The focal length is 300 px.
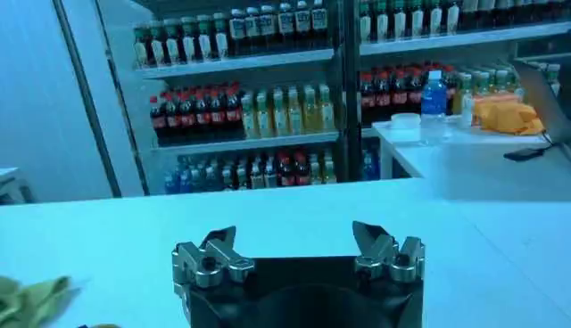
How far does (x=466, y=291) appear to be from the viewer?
0.959 feet

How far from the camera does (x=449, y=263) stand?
12.95 inches
